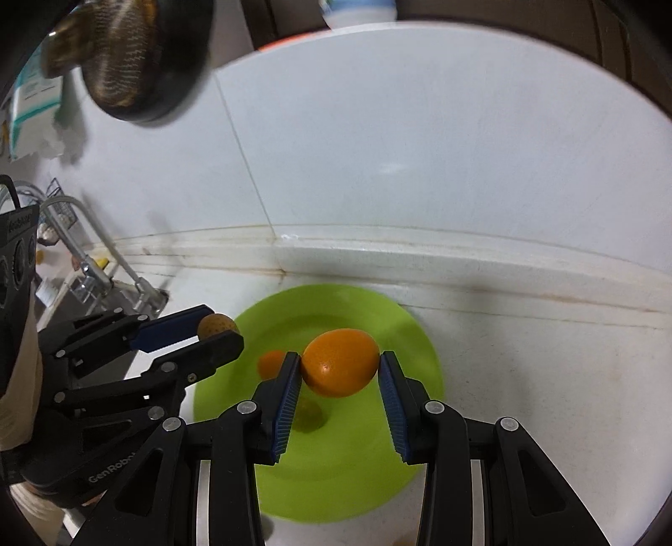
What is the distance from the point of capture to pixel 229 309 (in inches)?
11.72

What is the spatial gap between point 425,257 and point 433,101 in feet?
0.477

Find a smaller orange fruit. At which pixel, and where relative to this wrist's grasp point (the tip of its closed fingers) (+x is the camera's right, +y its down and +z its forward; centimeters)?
(272, 364), offset (-5.7, 2.6, 7.4)

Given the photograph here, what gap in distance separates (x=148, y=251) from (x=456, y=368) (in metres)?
0.521

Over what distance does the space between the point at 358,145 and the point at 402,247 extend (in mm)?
107

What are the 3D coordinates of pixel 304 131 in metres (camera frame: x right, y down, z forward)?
(-0.029, -0.132, 0.187)

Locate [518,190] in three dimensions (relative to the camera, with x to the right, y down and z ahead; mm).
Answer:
(151, -83, 168)

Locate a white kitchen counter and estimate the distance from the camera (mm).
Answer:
[546,378], 171 mm

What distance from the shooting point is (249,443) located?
6.5 cm

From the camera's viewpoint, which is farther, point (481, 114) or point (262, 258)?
point (262, 258)

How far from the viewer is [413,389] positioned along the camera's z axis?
8.9cm

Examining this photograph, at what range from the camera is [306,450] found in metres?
0.175

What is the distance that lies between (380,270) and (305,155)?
13.8cm

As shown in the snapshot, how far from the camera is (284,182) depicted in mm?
234

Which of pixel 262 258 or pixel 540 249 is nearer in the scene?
pixel 540 249

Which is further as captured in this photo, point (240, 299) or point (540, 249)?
point (240, 299)

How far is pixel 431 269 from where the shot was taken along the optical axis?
250 mm

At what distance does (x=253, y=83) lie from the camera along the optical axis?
0.511 feet

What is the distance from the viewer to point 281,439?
73mm
